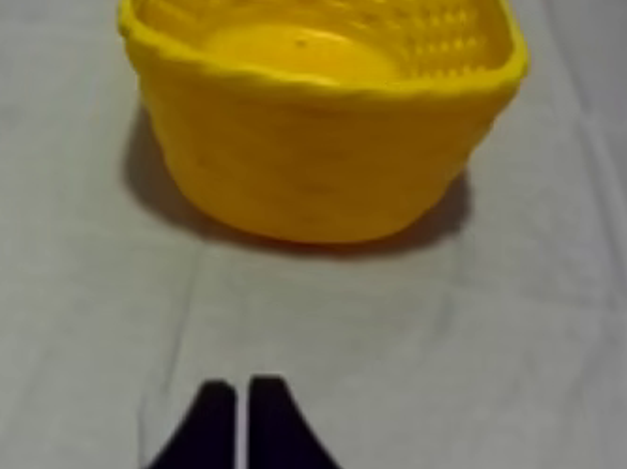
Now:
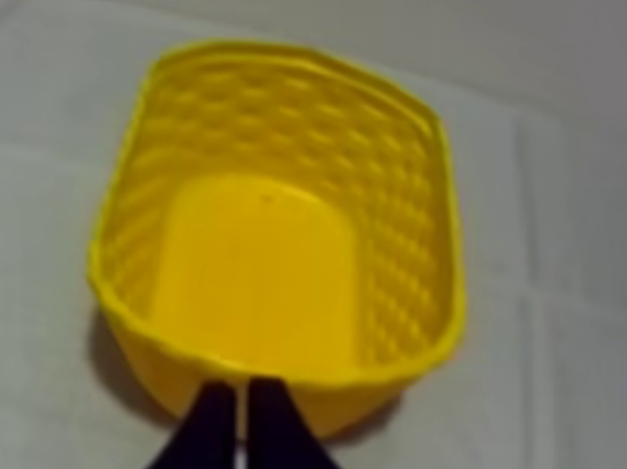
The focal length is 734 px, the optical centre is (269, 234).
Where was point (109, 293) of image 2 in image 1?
[143, 30]
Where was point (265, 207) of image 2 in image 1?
[300, 51]
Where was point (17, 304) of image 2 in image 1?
[44, 144]
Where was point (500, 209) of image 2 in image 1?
[539, 54]
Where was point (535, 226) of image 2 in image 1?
[578, 67]
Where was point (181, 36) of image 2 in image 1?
out of view
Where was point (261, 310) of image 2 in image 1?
hidden
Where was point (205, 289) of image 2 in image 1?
hidden
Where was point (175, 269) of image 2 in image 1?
hidden
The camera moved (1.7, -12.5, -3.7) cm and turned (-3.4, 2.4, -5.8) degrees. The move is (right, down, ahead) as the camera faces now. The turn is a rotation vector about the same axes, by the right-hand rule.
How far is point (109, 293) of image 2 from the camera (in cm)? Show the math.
Same point in image 1: (143, 30)
Lens distortion: too large to triangulate
Depth by eye ≈ 30.3 cm
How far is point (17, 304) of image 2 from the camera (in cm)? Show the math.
Same point in image 1: (44, 144)
Lens distortion: too large to triangulate
Depth by eye ≈ 40.9 cm
